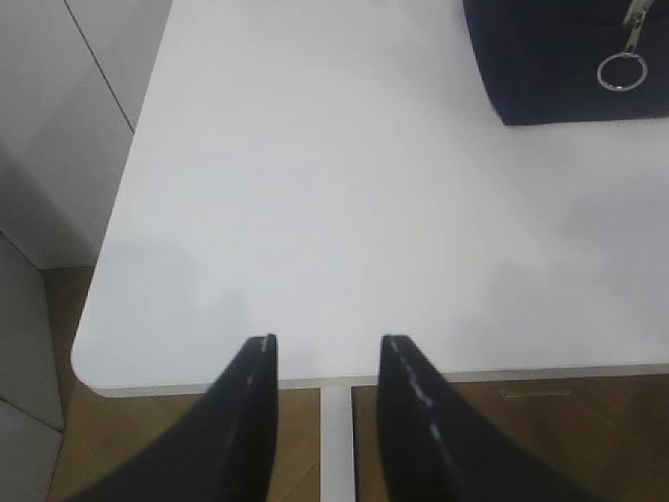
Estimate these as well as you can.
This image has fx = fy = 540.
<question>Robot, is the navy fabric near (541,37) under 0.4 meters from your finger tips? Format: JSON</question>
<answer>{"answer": true}</answer>
